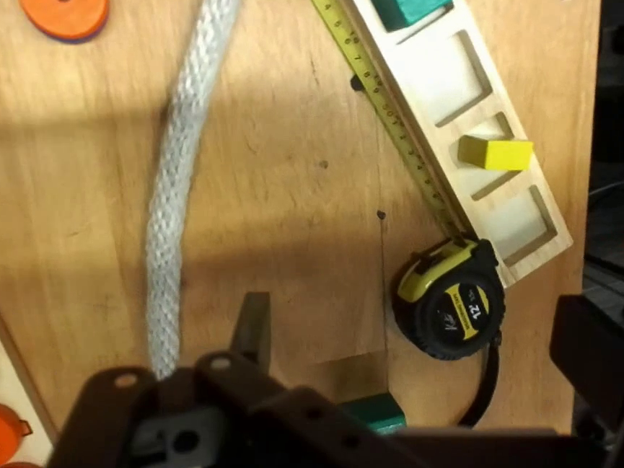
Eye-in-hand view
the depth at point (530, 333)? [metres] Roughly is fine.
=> around 0.35 m
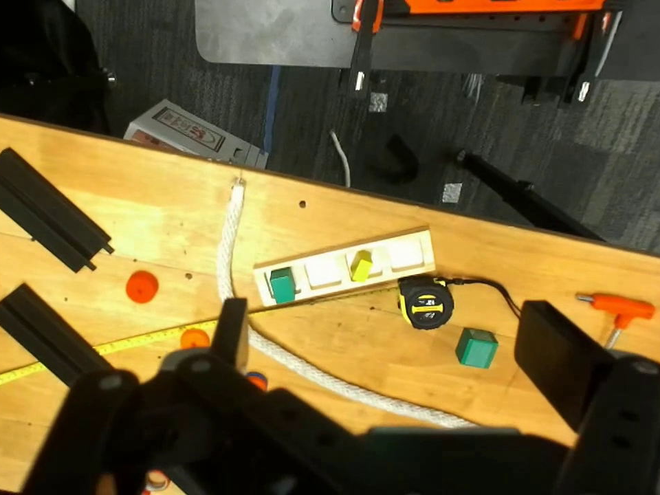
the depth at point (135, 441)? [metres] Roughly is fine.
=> around 0.10 m
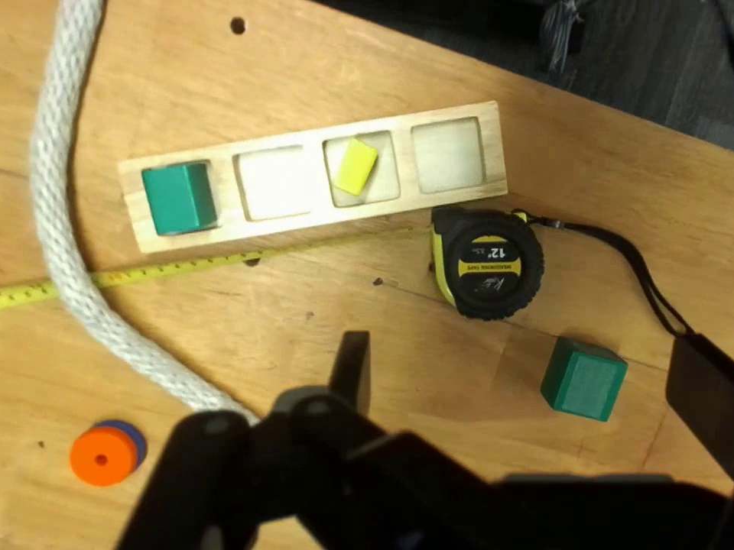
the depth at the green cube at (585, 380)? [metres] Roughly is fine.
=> around 0.32 m
